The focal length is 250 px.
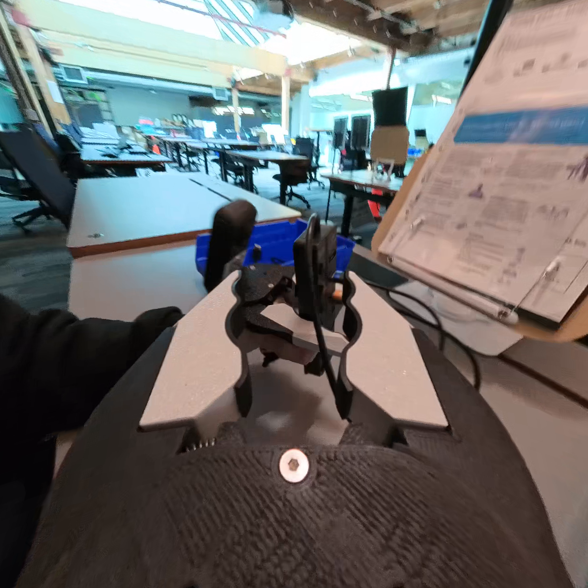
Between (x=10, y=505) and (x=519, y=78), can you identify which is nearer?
(x=10, y=505)

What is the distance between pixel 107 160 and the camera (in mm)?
2297

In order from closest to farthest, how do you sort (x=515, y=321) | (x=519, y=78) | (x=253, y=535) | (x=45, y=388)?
(x=253, y=535)
(x=45, y=388)
(x=515, y=321)
(x=519, y=78)

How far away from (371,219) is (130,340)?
3.016 m

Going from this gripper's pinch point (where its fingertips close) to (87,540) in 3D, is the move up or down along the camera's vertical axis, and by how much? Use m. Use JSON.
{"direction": "down", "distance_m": 0.055}

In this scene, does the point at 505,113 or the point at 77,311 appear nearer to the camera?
the point at 505,113

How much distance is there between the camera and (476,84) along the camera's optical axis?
0.430m

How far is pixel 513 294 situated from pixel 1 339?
61.4cm

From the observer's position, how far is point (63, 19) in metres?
4.187

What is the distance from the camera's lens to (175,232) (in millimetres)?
770

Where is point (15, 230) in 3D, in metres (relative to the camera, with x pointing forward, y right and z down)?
(2.694, -3.041, -0.697)

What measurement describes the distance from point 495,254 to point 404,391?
1.353ft

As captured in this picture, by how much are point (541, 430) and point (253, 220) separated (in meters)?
0.433

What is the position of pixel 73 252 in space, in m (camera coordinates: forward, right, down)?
(0.650, -0.580, -0.108)

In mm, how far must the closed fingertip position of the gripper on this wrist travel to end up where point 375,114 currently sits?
2173

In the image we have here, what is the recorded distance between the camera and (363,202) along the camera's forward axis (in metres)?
2.859

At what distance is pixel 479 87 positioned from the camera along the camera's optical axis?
426 millimetres

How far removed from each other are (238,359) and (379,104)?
221.5 cm

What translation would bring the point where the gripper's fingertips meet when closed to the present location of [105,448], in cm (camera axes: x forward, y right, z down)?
(-9.7, -4.3, 4.9)

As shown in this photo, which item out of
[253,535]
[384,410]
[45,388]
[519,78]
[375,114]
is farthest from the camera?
[375,114]

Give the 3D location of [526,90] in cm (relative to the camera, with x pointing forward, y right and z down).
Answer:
(37.7, 35.5, -31.1)

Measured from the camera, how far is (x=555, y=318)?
31.2 cm

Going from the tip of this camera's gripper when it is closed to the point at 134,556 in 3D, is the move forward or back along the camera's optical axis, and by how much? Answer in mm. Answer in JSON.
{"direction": "back", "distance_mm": 114}

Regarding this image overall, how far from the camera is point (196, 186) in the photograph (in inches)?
56.00

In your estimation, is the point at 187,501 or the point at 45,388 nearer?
the point at 187,501

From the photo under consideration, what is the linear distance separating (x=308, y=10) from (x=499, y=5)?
6123mm

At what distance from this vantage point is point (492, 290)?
360 mm
